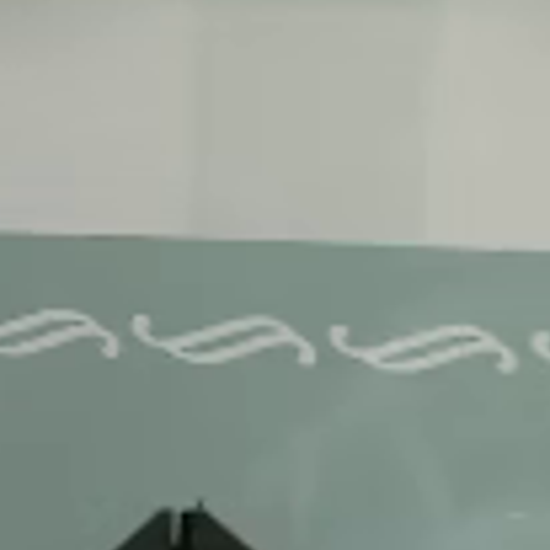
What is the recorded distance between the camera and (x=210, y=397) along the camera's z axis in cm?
23.9

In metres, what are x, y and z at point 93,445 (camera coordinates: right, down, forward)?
(-0.036, 0.034, 0.243)

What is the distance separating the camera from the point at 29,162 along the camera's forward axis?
222 millimetres

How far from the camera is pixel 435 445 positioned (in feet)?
0.793

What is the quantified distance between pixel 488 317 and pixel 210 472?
0.063m

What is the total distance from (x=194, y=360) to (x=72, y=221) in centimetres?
3.6

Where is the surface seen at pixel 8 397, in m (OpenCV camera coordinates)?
(-0.053, 0.024, 0.239)

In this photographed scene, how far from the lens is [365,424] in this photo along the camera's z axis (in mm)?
240

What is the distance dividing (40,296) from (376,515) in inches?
3.17

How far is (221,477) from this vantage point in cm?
24.5

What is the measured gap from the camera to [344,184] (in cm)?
22.3

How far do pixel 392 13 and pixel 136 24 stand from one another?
0.044 m

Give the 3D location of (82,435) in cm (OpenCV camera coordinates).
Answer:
(-3.8, 3.2, 24.2)

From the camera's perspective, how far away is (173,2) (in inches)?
8.31

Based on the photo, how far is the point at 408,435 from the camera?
241mm

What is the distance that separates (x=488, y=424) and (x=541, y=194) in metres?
0.047

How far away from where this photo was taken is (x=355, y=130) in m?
0.219

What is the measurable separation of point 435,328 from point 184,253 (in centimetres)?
4.9
